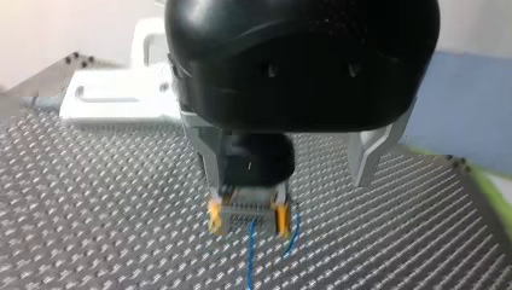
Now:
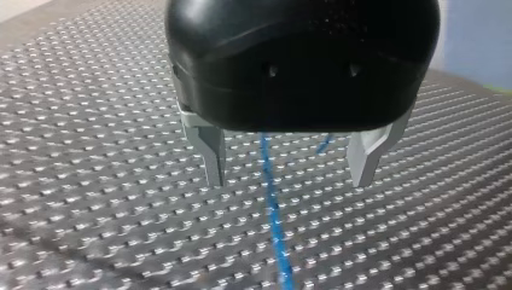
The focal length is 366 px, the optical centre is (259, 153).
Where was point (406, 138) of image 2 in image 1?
[345, 203]
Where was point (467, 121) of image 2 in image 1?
[394, 183]
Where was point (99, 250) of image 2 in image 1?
out of view
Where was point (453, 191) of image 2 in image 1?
[383, 251]
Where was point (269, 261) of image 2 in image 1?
out of view
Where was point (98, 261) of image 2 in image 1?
out of view
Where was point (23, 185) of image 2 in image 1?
[23, 277]
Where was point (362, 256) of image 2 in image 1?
out of view
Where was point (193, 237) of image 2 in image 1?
out of view
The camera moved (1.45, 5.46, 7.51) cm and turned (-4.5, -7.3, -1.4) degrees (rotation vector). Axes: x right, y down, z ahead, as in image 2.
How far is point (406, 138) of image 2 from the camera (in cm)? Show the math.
Same point in image 1: (345, 203)
Lens distortion: small
Corrected for the turn = (345, 203) rotated by (4.5, 7.3, 1.4) degrees = (394, 178)
Shift in y = 178 - 138 = 40 px
Pixels from centre = 178 - 153 = 25 px
Depth = (focal length * move down - pixels from centre * move ahead) / shift = (366 * 5.46 - 25 * 7.51) / 40 = (1998.36 - 187.75) / 40 = 1810.61 / 40 = 45.3 cm
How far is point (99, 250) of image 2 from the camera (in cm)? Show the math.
Same point in image 1: out of view, so can't triangulate
Estimated depth ~ 25.8 cm
